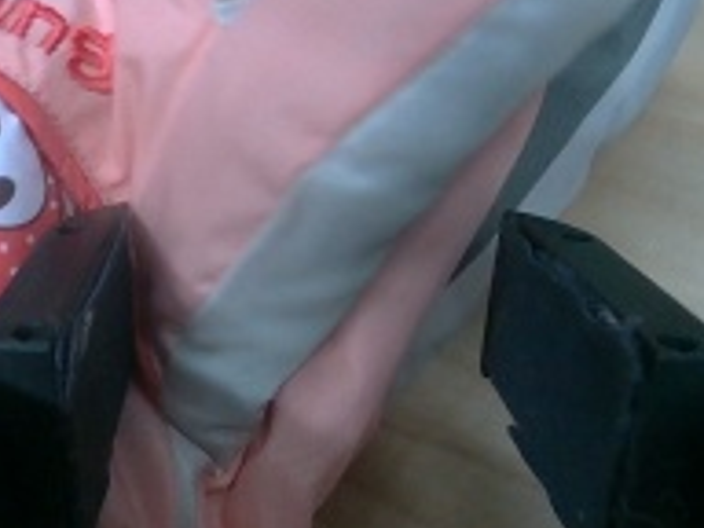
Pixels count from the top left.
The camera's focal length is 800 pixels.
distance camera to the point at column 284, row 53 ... 8 cm
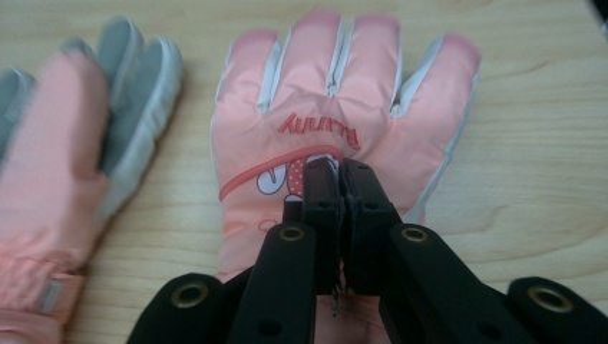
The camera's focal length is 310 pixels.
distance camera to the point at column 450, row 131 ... 13 cm
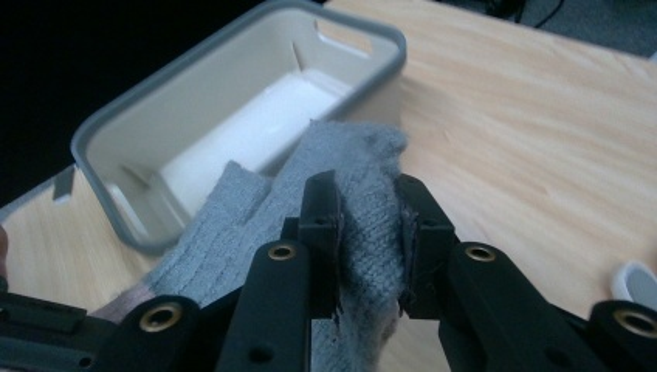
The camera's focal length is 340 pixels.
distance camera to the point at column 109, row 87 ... 60 cm
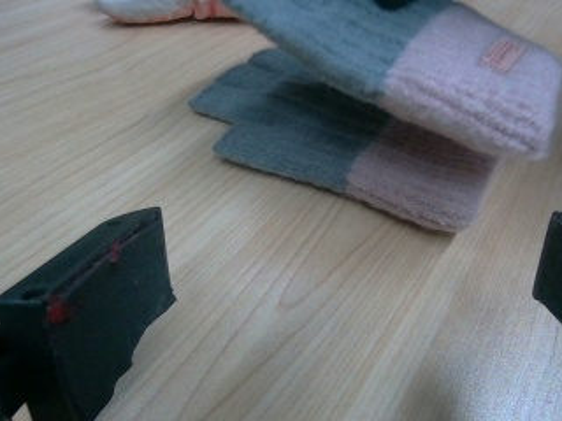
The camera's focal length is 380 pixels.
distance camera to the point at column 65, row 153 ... 19 cm
